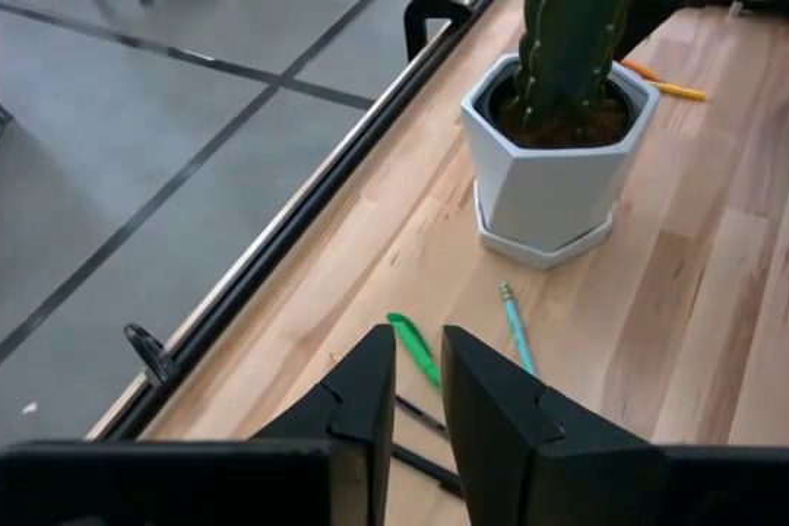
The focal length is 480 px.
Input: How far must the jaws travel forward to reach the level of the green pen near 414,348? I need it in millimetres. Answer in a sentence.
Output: Along where the gripper points, the separation between its tips and the green pen near 414,348 is 260 mm.
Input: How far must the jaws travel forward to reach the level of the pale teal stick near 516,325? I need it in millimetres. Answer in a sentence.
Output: Along where the gripper points, the separation between its tips and the pale teal stick near 516,325 is 266 mm.
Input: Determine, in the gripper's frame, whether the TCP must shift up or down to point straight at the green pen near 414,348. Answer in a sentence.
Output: In the tool frame, the vertical direction toward the green pen near 414,348 is down.
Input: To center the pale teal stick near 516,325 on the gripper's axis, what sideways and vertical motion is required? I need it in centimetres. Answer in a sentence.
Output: Aligning the claw with the pale teal stick near 516,325 in the gripper's own frame takes 10.4 cm to the right and 12.9 cm down.
